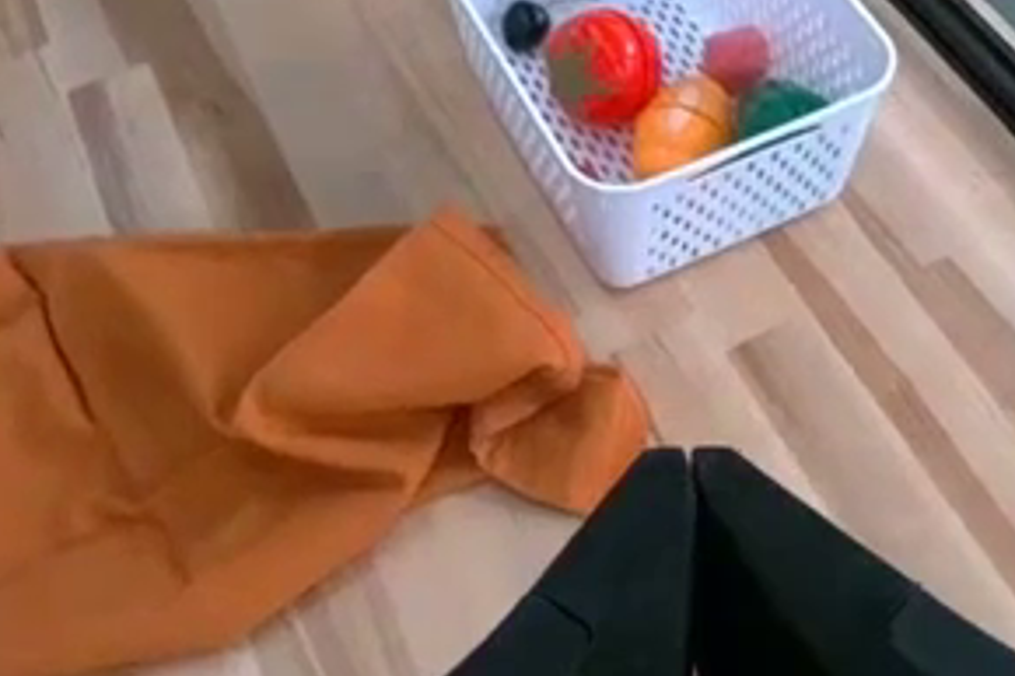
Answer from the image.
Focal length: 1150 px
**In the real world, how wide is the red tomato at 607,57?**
approx. 0.050m

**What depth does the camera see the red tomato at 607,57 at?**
approx. 0.516m

